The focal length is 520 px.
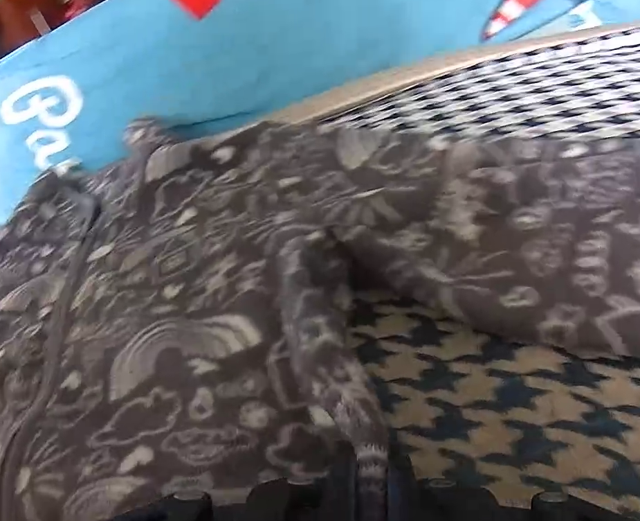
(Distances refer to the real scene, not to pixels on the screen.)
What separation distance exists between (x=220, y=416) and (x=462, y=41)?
0.37 meters

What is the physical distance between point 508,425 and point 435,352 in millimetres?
43

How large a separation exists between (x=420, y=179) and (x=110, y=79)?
317 millimetres

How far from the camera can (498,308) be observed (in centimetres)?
18.1

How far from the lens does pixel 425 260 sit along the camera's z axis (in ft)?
0.69

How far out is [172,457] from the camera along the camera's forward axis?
0.17m

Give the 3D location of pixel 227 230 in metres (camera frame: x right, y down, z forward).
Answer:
(-0.051, -0.017, 0.282)

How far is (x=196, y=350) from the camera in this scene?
22.0 cm

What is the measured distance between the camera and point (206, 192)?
13.03 inches

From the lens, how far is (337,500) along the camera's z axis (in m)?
0.09

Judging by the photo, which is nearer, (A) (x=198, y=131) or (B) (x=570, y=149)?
(B) (x=570, y=149)

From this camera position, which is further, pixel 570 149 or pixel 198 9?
pixel 198 9

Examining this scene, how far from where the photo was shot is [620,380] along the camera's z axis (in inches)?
5.85

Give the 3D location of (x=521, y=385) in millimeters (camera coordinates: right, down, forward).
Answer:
(68, 41, 162)

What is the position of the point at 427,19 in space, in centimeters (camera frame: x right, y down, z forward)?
(8.6, -21.0, 40.5)

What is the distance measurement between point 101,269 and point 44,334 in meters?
0.06

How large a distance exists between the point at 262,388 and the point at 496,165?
154 millimetres

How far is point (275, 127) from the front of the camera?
341 mm

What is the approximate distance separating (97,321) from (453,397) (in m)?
0.20

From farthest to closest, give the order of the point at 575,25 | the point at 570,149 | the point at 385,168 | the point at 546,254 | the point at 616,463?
the point at 575,25
the point at 385,168
the point at 570,149
the point at 546,254
the point at 616,463

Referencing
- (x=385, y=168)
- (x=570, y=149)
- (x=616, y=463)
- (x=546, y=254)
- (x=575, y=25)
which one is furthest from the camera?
(x=575, y=25)

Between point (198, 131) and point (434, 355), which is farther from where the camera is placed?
point (198, 131)

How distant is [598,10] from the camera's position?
0.39 metres
